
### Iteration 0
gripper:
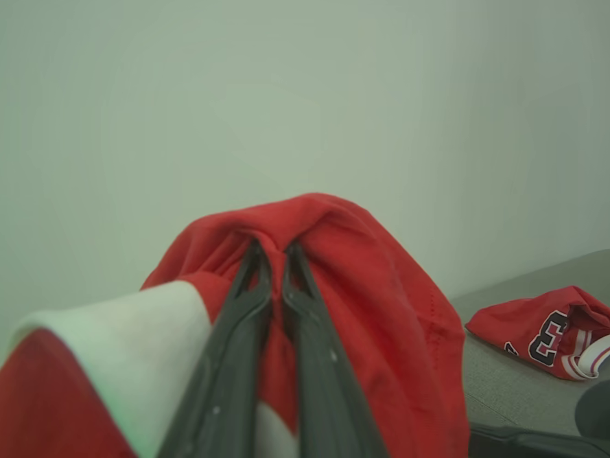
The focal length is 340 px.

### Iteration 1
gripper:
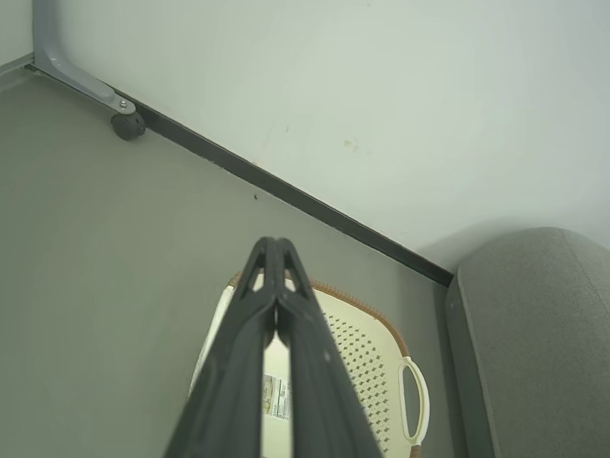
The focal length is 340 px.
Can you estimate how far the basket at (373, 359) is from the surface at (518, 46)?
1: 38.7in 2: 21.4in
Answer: 2
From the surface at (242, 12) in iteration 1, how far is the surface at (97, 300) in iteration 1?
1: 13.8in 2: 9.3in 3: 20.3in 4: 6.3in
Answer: 3
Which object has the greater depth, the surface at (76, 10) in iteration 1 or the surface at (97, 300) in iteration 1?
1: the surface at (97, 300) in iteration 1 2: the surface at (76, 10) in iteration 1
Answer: 2
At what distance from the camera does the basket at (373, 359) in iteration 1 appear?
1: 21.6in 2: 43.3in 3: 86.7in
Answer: 1
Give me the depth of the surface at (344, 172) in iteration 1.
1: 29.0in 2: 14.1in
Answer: 1
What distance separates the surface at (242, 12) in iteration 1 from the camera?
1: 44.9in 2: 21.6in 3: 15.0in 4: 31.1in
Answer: 2
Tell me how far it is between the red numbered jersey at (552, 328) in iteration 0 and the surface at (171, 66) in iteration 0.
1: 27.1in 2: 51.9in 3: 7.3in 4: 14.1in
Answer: 1
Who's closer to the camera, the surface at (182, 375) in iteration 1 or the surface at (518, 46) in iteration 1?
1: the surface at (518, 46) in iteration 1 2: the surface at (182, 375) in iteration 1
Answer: 2
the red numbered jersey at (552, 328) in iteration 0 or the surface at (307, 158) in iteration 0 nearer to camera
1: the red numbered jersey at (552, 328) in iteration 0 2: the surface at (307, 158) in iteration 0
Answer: 1
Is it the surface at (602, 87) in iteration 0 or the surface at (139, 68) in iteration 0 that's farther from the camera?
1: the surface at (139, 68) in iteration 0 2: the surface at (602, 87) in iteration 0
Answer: 2
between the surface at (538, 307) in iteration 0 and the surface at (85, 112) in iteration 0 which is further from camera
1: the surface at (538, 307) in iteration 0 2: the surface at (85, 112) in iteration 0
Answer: 1
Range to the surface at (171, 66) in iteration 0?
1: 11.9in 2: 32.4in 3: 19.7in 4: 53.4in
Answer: 3
